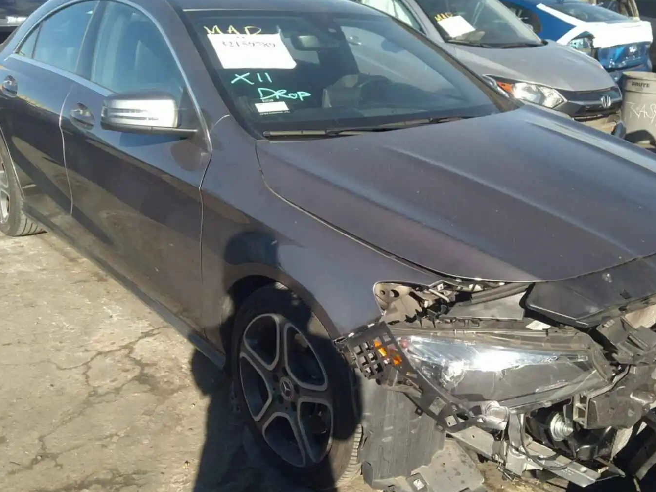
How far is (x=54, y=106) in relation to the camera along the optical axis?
12.8 feet

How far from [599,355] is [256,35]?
2017 millimetres

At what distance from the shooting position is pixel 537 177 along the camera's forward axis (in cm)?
263

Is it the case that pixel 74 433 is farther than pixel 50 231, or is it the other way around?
pixel 50 231

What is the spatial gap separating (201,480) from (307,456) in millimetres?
462

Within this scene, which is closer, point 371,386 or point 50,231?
point 371,386

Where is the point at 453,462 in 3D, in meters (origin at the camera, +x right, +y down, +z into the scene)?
(0.43, 0.74, 2.47)

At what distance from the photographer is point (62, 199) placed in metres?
4.04

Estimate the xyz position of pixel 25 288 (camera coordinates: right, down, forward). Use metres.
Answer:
(-1.79, 0.25, 4.51)

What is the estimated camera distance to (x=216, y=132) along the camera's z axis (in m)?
2.84

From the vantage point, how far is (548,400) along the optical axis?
6.75 ft

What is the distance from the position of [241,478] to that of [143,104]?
1476 millimetres

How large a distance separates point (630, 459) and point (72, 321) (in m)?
2.98

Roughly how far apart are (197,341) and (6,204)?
2.60m

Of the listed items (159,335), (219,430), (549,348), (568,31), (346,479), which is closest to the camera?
(549,348)

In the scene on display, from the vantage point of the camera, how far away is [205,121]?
2877 mm

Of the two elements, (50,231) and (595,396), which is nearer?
(595,396)

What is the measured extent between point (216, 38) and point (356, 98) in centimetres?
64

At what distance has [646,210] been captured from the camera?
2472 millimetres

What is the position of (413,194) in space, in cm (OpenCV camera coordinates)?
(29, -17, 244)

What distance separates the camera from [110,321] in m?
4.10

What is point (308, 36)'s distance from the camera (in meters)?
3.43

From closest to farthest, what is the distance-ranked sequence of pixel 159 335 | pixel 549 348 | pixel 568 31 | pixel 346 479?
pixel 549 348
pixel 346 479
pixel 159 335
pixel 568 31
